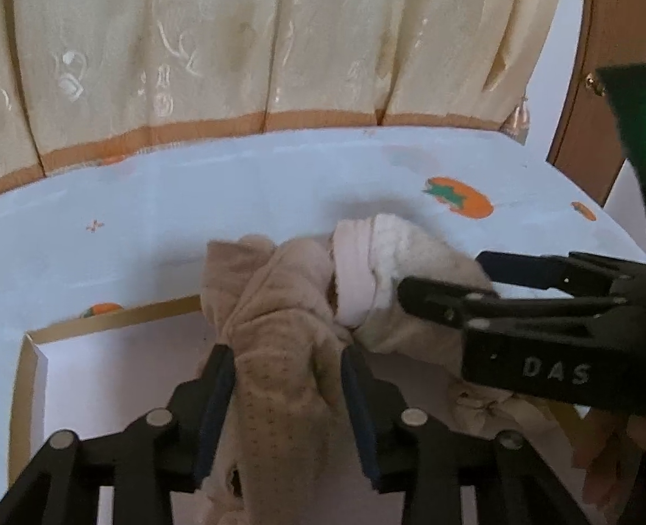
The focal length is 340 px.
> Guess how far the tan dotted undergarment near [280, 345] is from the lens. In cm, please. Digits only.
13.0
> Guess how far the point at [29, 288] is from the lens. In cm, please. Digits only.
20.3
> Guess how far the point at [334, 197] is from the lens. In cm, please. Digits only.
33.3
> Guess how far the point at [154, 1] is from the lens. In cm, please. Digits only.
24.8
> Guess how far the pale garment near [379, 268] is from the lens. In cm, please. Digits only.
16.9
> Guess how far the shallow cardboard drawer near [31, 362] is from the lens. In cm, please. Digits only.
14.1
